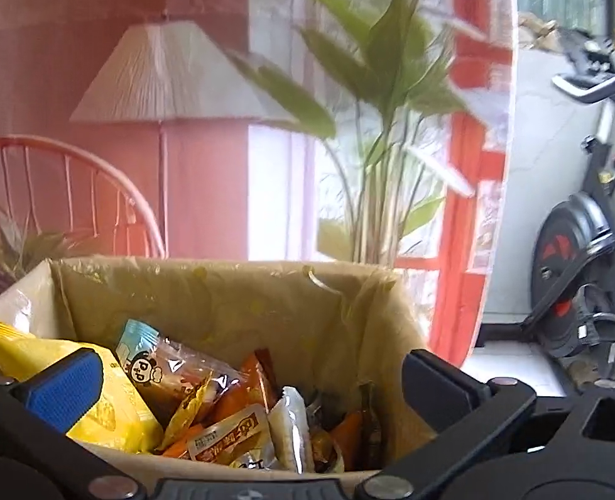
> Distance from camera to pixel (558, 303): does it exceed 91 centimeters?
yes
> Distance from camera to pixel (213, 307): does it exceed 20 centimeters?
yes
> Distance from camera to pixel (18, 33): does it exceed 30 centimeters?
yes
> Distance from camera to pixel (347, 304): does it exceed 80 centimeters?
no
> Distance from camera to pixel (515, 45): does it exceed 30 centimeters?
yes
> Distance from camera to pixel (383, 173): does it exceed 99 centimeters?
no
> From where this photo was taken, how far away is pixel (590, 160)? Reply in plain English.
It's about 114.7 centimeters away.
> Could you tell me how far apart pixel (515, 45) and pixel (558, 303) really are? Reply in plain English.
The distance is about 94.2 centimeters.
